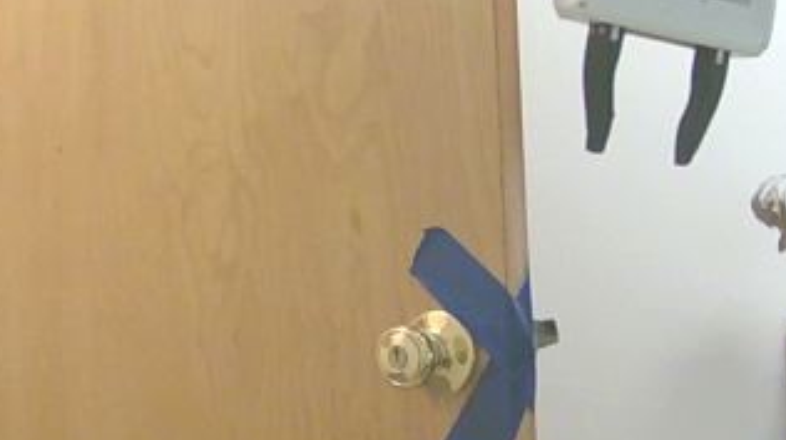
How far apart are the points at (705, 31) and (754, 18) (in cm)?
5.1
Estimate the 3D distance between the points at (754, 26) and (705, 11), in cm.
5.1
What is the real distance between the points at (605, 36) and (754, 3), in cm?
14.3
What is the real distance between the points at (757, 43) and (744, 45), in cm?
1.2
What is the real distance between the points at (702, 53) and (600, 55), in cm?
10.1
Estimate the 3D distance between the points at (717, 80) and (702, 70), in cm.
1.6
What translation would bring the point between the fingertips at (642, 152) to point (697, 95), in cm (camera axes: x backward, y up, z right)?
-0.6, 4.7, 4.7
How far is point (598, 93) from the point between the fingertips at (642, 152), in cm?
6.8
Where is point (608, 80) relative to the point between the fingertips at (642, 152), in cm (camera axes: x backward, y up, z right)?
2.6, 5.7, -3.8
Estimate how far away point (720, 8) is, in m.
0.792
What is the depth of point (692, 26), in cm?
78.4
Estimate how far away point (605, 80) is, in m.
0.770
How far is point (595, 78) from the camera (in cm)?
77.7
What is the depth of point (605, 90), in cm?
77.0
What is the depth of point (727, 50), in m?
0.804
